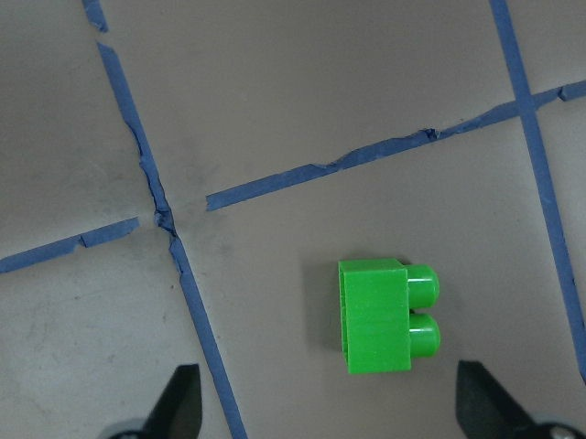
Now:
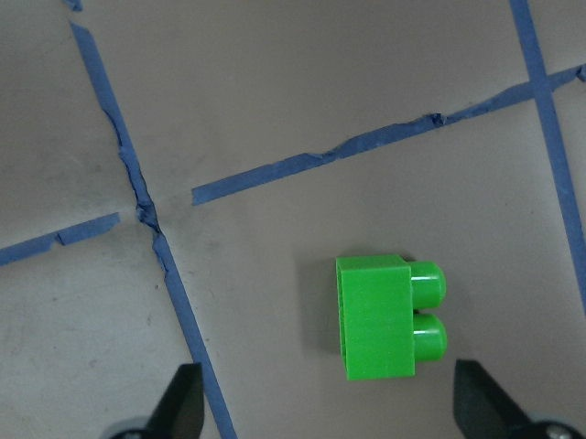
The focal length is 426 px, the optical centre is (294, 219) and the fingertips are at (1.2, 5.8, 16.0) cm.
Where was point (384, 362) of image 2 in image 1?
[382, 358]
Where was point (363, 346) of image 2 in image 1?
[364, 343]
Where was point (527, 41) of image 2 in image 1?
[513, 64]
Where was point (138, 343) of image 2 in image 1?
[154, 340]
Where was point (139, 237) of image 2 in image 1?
[157, 240]
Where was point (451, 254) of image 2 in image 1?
[445, 258]
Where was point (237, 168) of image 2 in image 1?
[248, 177]
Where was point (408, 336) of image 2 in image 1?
[405, 333]
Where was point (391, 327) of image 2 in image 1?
[390, 325]
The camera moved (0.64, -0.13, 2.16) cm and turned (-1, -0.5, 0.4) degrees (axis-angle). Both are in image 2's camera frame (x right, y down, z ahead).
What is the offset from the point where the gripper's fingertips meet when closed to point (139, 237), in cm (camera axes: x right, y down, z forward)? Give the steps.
In image 1: (157, 240)
Lens distortion: small
Without the rotation = (157, 240) rotated by (1, 0.5, -0.4) degrees = (161, 233)
Disparity in x = 161 - 139 = 22 px
Pixels from centre = 161 - 294 = -133 px
Depth = (focal length * move right - pixels from centre * move ahead) / disparity = (426 * 0.64 - (-133) * 2.16) / 22 = (272.64 - (-287.28)) / 22 = 559.92 / 22 = 25.5 cm
Right of the camera = (x - centre x) * depth / focal length = (139 - 294) * 25.5 / 426 = -9.3 cm
Down from the camera = (y - centre y) * depth / focal length = (237 - 219) * 25.5 / 426 = 1.1 cm
Offset = (right, down, depth) - fingertips = (-9.3, 1.1, 25.5) - (1.2, 5.8, 16.0) = (-10.5, -4.7, 9.5) cm
Would the fingertips close on that exact spot? no
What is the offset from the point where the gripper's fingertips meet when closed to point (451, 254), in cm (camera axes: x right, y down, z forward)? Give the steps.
In image 1: (445, 258)
Lens distortion: small
Without the rotation = (445, 258) rotated by (1, 0.5, -0.4) degrees = (449, 250)
Disparity in y = 250 - 254 = -4 px, too small to triangulate
Estimated depth ≈ 25.6 cm
Right of the camera = (x - centre x) * depth / focal length = (451 - 294) * 25.6 / 426 = 9.4 cm
Down from the camera = (y - centre y) * depth / focal length = (254 - 219) * 25.6 / 426 = 2.1 cm
Offset = (right, down, depth) - fingertips = (9.4, 2.1, 25.6) - (1.2, 5.8, 16.0) = (8.2, -3.7, 9.6) cm
Would the fingertips close on that exact spot? no
